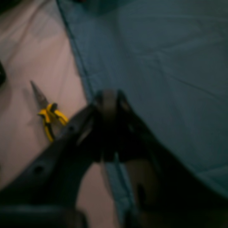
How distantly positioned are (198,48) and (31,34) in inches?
14.95

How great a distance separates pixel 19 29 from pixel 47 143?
0.944 ft

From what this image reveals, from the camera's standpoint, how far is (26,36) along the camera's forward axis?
409 mm

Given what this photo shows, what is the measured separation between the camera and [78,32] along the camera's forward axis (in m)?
0.39

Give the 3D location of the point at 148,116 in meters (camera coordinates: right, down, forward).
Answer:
(0.068, 0.006, 0.350)

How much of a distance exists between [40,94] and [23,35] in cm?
16.1

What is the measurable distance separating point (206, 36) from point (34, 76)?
0.38m

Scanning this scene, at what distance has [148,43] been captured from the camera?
372mm

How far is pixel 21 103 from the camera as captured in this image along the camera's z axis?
0.39 m

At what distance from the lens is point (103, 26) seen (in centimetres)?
39.0

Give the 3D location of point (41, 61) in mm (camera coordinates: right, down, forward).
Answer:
(-169, -123, 396)

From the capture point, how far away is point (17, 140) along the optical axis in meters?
0.38

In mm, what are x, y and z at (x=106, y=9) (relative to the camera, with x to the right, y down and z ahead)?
(-18, -239, 395)

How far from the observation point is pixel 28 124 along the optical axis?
0.38 metres

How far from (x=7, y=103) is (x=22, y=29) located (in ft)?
0.61

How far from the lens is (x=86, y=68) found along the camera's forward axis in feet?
1.25

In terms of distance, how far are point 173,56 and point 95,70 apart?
16.5cm

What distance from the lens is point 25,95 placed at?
1.280ft
